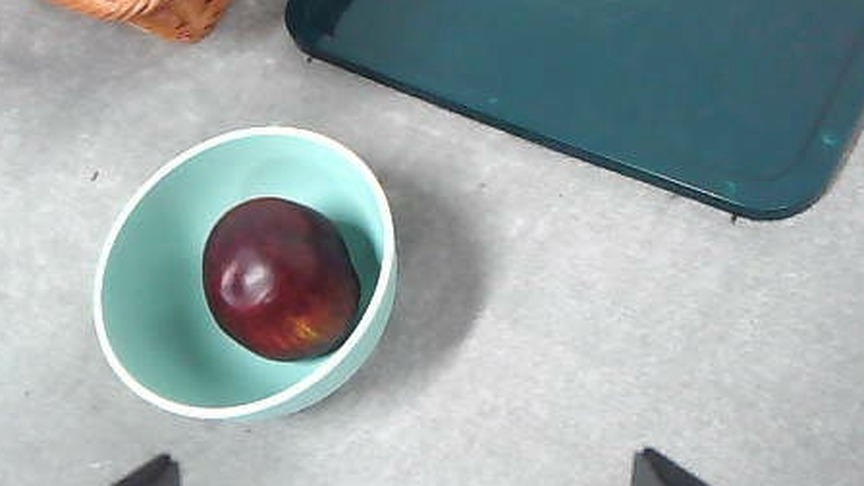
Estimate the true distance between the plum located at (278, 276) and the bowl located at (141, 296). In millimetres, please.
68
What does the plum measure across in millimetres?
56
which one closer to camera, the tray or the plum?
plum
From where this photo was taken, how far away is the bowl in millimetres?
352
